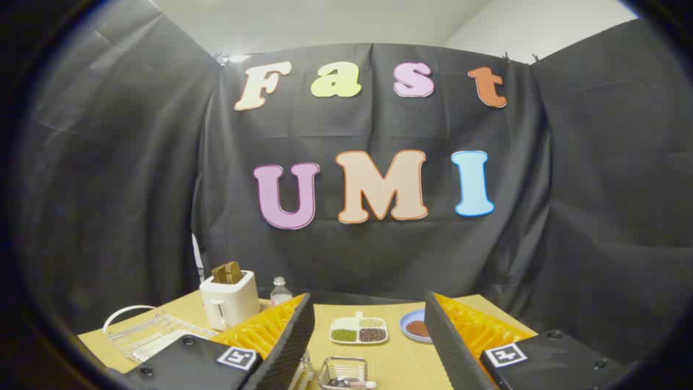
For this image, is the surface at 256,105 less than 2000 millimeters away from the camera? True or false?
true
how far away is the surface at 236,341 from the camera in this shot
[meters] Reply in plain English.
The range from the camera to the surface at 236,341 is 0.078 meters.
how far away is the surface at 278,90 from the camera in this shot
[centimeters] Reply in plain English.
The surface at 278,90 appears at a camera distance of 101.4 centimeters.
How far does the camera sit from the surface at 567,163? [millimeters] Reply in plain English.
From the viewpoint of this photo, the surface at 567,163 is 667 millimeters away.
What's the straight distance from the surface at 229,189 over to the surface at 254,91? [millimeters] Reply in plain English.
A string stretched from the surface at 229,189 to the surface at 254,91 would measure 563 millimeters.
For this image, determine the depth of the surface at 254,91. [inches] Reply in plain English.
The z-distance from the camera to the surface at 254,91 is 40.6 inches.
